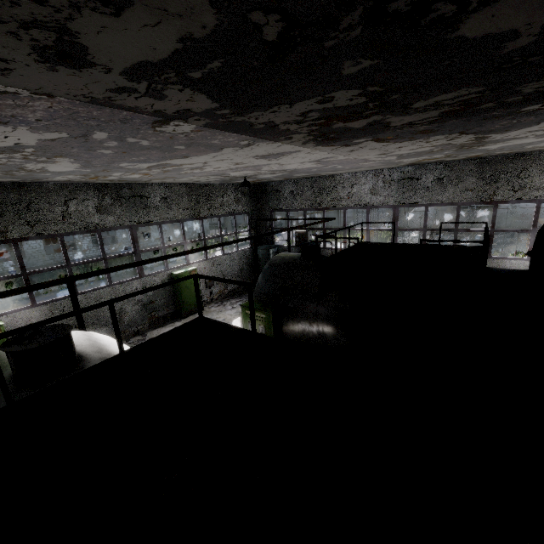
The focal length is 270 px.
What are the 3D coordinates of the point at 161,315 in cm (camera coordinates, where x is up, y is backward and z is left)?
(-223, -1386, 565)

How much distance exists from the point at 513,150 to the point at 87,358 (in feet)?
46.4

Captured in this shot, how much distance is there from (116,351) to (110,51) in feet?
13.5

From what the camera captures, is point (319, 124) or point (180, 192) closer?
point (319, 124)

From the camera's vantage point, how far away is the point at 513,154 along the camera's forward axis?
10.8m

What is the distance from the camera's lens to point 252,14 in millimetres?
1691

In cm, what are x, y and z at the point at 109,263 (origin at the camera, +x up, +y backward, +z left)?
(103, -3148, 1884)

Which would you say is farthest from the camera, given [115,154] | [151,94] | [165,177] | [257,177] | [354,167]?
[257,177]

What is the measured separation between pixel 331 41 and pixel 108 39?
1.58m

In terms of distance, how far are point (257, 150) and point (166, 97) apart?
3.60 metres

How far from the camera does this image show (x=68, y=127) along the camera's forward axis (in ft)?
12.0

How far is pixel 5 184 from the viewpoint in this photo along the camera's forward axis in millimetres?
8859

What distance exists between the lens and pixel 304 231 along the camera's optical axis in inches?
664

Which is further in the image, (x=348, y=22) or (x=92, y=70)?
(x=92, y=70)

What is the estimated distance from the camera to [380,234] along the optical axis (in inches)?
1430

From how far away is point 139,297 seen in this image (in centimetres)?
1287

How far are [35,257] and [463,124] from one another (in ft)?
118

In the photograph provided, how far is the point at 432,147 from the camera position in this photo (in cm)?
772

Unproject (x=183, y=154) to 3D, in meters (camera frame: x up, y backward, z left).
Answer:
(2.67, -6.16, 2.01)

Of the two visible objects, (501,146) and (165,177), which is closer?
(501,146)

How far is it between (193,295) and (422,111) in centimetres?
1305

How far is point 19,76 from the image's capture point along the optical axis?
2.24 m

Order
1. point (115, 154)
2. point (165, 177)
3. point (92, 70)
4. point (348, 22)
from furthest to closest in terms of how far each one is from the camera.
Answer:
point (165, 177) → point (115, 154) → point (92, 70) → point (348, 22)
